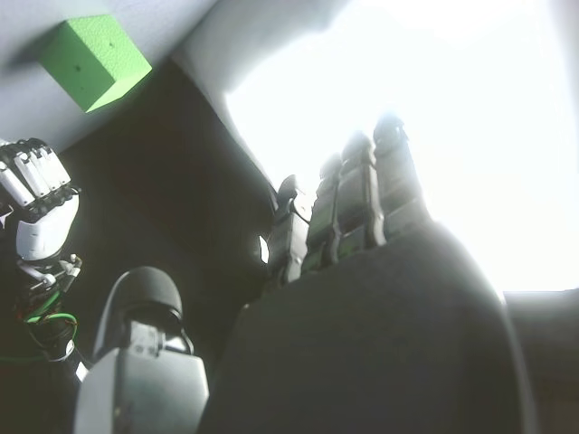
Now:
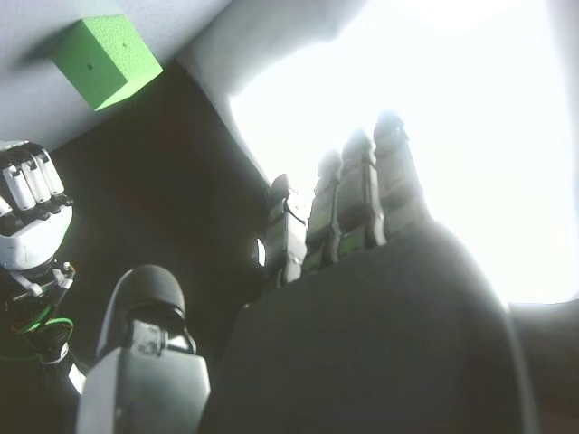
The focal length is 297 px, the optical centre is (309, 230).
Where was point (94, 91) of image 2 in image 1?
[84, 93]
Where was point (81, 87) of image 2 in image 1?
[70, 89]
